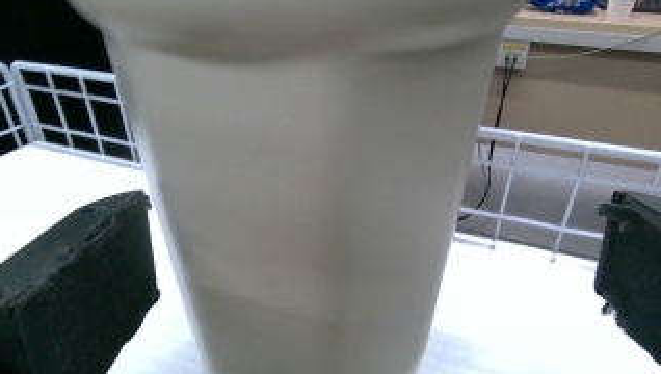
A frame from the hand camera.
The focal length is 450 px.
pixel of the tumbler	[312, 185]
